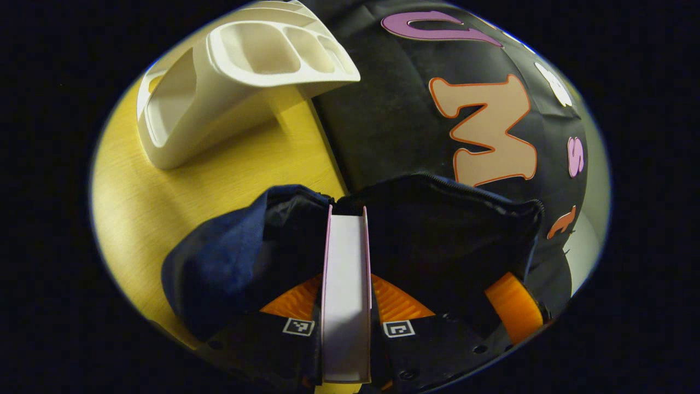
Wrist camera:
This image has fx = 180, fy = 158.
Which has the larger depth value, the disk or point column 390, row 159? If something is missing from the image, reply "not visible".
not visible
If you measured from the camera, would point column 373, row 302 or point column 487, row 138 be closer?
point column 373, row 302
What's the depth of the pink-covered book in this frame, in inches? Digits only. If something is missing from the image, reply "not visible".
4.1
